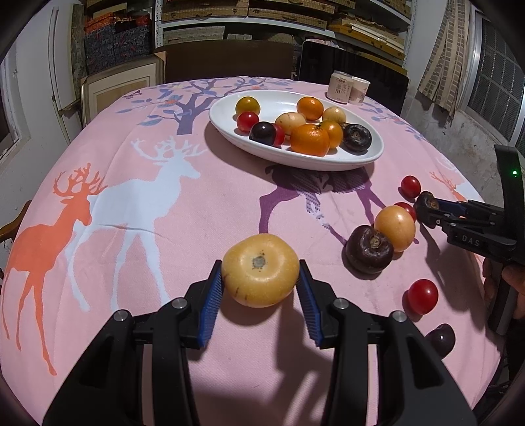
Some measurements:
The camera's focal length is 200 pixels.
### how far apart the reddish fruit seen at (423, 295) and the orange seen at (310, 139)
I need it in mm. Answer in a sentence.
That's roughly 187 millimeters.

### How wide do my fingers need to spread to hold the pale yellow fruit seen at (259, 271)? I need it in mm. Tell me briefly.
Something like 42 millimeters.

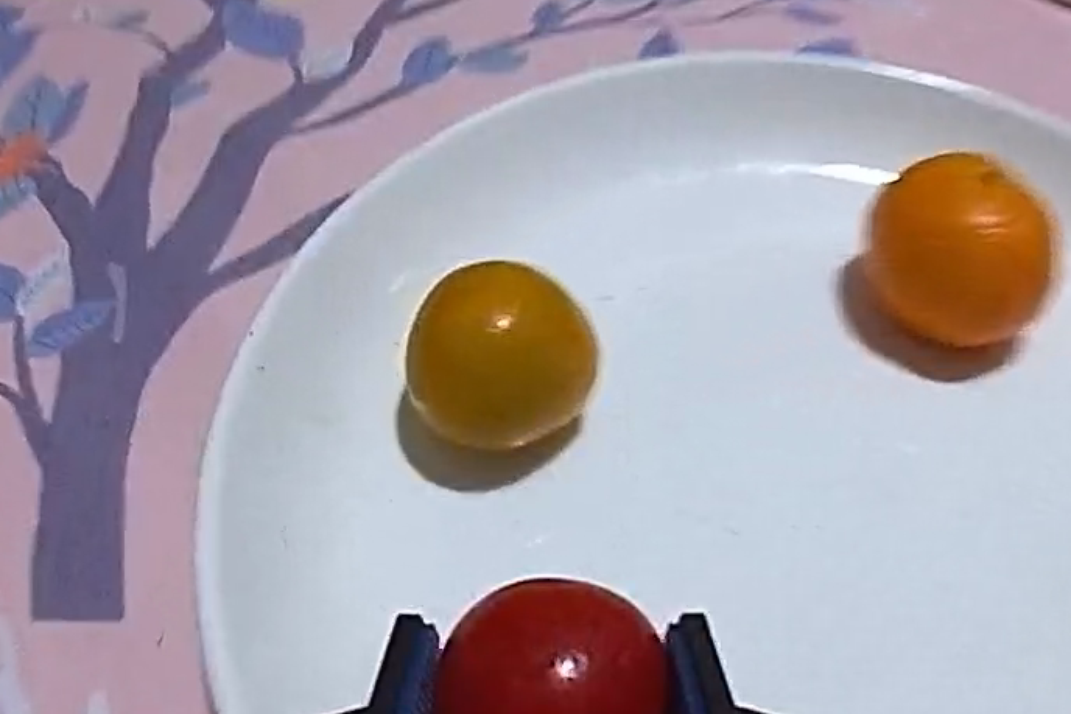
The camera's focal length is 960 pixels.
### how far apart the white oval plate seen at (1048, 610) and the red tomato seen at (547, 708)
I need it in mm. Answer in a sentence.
That's roughly 124 millimeters.

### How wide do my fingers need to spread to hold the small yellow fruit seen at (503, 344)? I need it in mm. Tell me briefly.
Something like 36 millimeters.

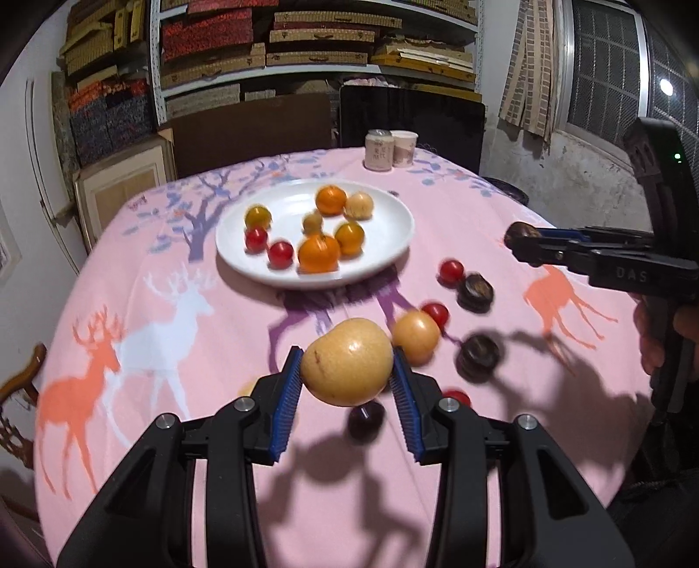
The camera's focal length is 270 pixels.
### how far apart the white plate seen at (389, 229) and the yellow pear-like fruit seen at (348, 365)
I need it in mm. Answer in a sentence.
That's roughly 289 millimeters.

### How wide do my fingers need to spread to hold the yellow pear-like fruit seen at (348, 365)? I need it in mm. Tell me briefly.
Something like 38 millimeters.

